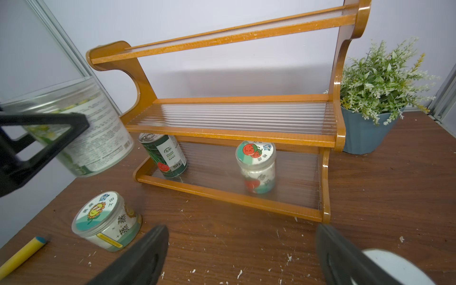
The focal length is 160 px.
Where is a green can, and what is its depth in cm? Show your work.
Position in the image: (164, 158)
Opposite edges: (152, 159), (177, 142)
Apparent span = √((177 - 152)² + (159 - 142)²) = 30 px
Physical span ≈ 7.2 cm
Distance = focal length × physical span / apparent span = 160 × 7.2 / 30 = 38.4 cm
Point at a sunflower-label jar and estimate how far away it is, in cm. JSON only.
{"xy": [106, 222], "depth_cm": 29.6}
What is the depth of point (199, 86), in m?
0.594
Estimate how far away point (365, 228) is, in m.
0.286
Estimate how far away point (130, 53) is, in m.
0.302
